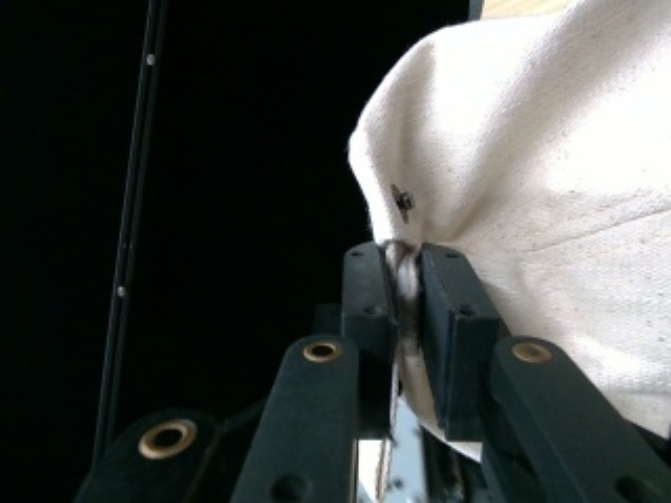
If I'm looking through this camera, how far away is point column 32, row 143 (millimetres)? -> 981 millimetres
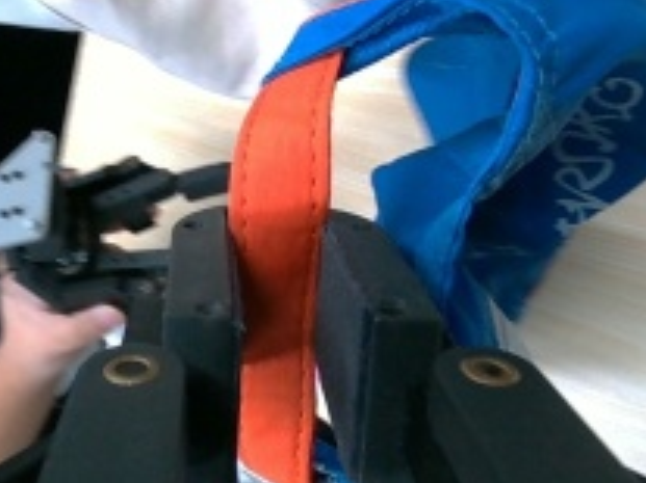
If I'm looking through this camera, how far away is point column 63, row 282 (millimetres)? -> 357 millimetres
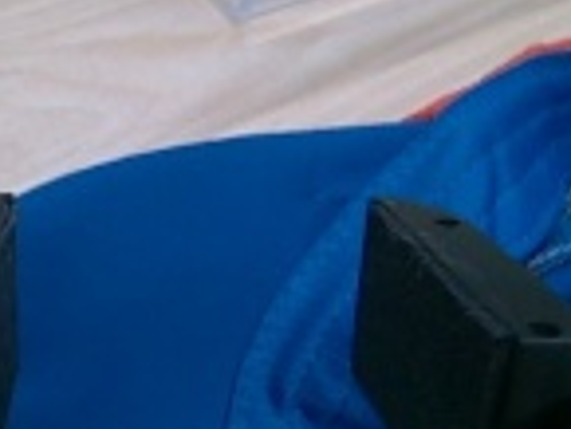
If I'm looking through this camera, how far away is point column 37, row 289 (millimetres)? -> 134 millimetres
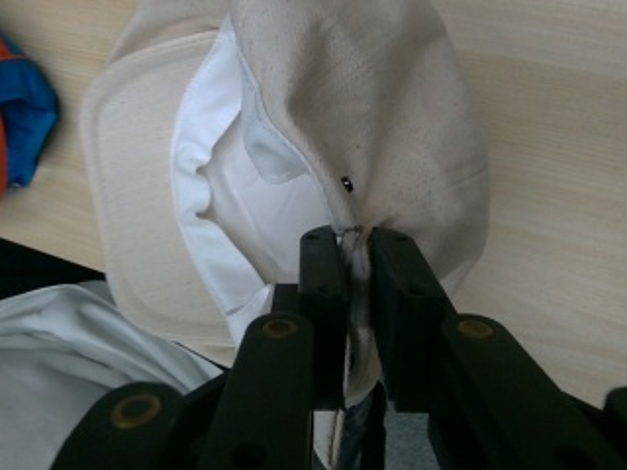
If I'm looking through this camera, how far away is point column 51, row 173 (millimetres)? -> 307 millimetres
